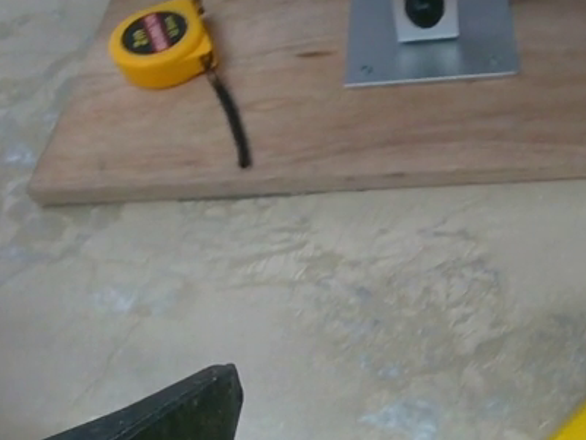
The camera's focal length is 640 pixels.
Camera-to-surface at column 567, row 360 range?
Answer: about 10.2 in
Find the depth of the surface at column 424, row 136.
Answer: about 13.1 in
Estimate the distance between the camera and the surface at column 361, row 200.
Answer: about 13.2 in
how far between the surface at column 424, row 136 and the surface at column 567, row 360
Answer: about 5.4 in
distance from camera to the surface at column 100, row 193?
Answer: about 14.6 in
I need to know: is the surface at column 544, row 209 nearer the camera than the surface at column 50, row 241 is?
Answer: yes
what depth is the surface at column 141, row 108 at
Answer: about 15.6 in
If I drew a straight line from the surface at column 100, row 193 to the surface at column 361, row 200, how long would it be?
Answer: about 5.6 in
